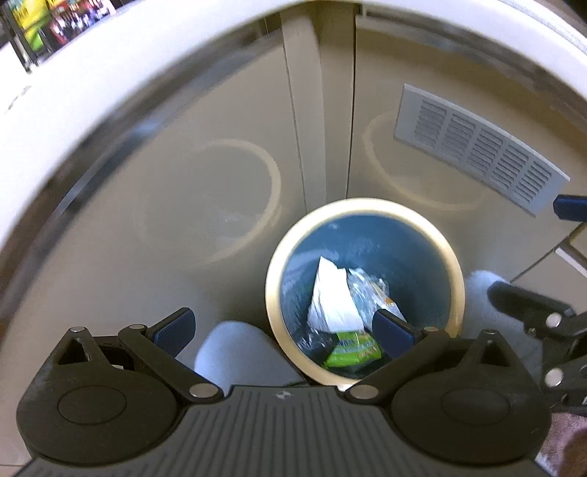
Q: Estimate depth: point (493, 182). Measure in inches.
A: Approximately 10.5 in.
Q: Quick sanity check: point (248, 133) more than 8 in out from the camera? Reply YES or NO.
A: YES
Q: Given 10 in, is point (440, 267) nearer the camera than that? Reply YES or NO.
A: NO
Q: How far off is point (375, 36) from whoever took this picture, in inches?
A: Close to 8.6 in.
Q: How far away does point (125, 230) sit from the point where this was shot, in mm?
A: Roughly 183 mm.
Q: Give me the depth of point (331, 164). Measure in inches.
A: 17.7 in, roughly.
